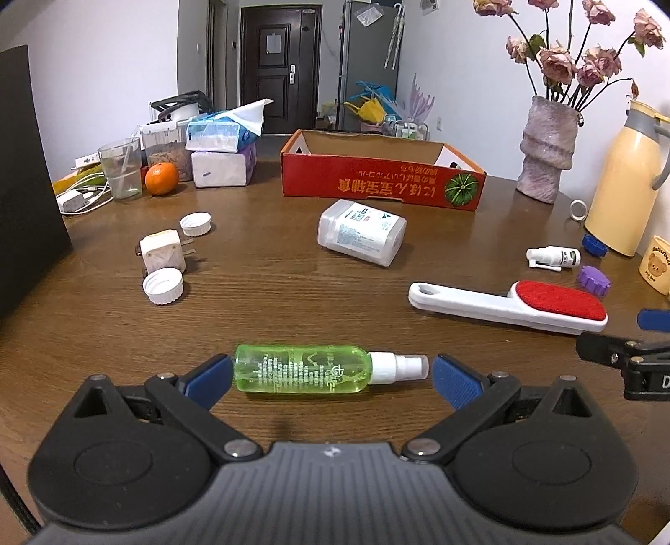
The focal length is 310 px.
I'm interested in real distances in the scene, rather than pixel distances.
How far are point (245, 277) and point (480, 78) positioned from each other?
156.8 centimetres

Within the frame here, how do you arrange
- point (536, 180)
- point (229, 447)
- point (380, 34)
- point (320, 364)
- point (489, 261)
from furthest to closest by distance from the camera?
1. point (380, 34)
2. point (536, 180)
3. point (489, 261)
4. point (320, 364)
5. point (229, 447)

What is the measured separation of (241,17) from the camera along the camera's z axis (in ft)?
10.49

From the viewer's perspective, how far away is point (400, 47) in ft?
7.72

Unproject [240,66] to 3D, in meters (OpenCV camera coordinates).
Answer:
(-1.381, -3.127, 3.682)

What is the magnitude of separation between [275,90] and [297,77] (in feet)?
1.22

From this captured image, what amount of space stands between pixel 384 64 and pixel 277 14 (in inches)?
91.05

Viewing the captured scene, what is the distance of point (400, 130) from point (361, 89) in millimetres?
1099

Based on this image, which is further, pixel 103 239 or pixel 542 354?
pixel 103 239

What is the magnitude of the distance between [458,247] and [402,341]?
7.56 inches

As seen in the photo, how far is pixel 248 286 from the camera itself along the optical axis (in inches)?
11.71

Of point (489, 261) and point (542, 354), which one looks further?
point (489, 261)

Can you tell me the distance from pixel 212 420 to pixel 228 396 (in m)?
0.14

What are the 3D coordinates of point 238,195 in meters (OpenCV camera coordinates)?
(-0.155, -0.137, 0.482)

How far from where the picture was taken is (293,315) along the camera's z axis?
0.887 ft

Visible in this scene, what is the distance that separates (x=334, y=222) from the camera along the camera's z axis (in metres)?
0.33

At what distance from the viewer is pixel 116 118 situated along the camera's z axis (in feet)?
6.79

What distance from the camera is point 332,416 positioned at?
0.636 ft

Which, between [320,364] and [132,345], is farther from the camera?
[132,345]

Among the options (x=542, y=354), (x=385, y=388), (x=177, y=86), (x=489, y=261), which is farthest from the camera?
(x=177, y=86)

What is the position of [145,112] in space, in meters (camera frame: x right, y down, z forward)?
(-1.669, -1.473, 2.108)

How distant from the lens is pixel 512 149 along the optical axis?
105.9 centimetres

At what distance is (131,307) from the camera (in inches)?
10.25
